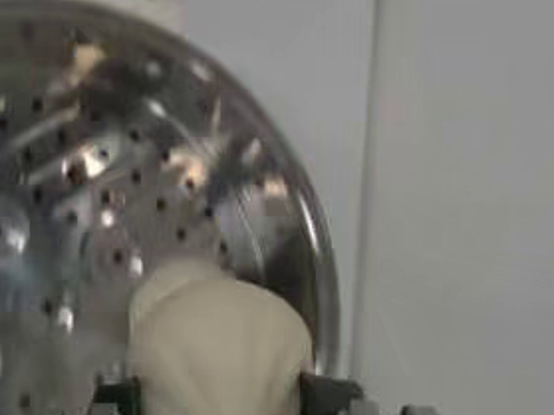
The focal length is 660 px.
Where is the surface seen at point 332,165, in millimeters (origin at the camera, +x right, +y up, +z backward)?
(52, 40, -663)

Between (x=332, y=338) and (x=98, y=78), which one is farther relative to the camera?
(x=98, y=78)

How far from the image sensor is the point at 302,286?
0.370m

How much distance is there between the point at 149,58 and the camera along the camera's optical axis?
363 mm

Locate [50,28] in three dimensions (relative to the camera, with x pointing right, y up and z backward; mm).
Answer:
(-121, 95, -342)

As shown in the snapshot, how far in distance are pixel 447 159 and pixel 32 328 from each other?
40.9cm

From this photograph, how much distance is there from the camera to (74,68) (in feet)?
1.269

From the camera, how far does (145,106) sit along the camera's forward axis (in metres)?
0.410

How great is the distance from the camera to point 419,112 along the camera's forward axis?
0.667 meters

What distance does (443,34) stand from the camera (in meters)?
0.666

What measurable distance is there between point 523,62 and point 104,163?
365 millimetres

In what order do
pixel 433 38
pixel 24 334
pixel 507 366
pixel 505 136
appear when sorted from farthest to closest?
pixel 433 38
pixel 505 136
pixel 507 366
pixel 24 334

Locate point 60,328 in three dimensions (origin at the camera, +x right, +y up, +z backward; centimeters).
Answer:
(-12.2, -6.8, -35.4)

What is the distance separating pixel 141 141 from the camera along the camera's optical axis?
1.335ft

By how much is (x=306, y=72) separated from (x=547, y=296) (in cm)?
31.6

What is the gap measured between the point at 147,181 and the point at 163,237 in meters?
0.037

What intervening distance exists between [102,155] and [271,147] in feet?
0.341

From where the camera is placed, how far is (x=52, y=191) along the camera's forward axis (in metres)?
0.372

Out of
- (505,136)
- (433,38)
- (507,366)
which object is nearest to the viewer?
(507,366)

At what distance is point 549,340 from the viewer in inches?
18.94

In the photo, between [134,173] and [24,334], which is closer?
[24,334]

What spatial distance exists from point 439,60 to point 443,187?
5.21 inches

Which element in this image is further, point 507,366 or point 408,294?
point 408,294
